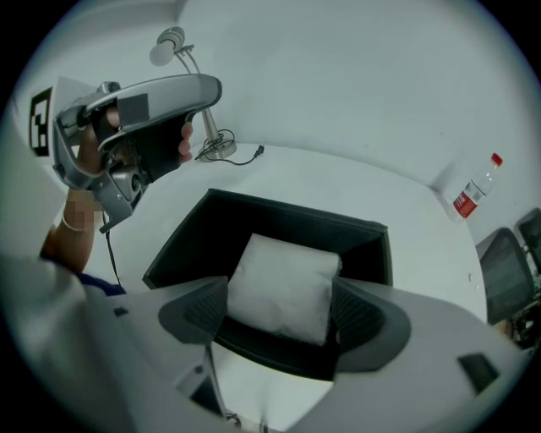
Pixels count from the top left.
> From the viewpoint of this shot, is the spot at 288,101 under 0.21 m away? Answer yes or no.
no
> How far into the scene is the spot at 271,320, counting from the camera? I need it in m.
That's 0.088 m.
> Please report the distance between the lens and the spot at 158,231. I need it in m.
Maybe 0.247 m.
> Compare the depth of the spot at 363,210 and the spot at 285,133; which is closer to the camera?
Looks like the spot at 363,210.
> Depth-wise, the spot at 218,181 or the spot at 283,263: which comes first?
the spot at 283,263
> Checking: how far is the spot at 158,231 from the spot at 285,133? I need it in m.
About 0.493 m apart.
